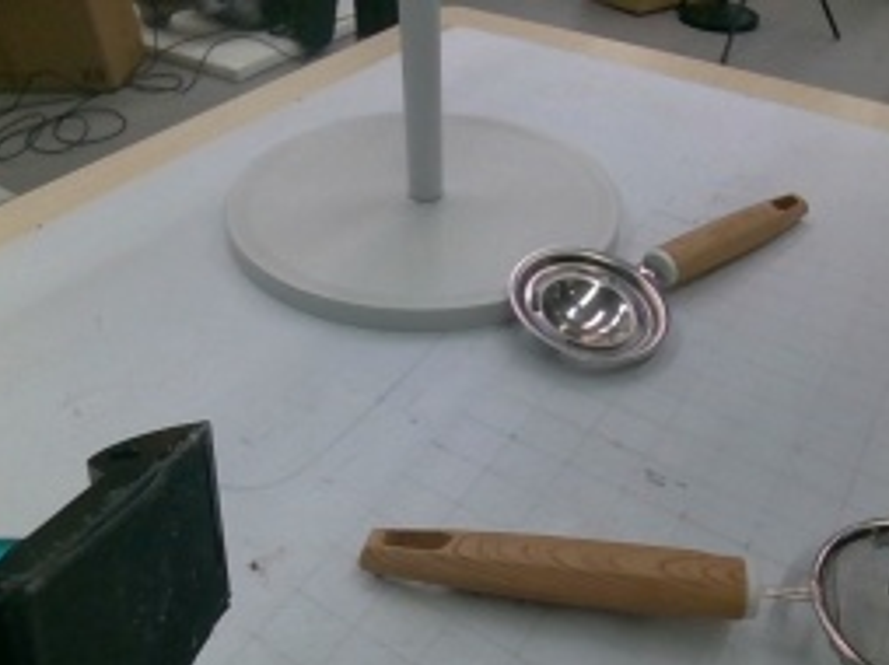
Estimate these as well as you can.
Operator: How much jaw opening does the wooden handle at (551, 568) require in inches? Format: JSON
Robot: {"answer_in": 0.8}
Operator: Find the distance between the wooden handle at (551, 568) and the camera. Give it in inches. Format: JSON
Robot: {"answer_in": 9.1}
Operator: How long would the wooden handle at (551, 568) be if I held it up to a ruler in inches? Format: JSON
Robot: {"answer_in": 4.7}
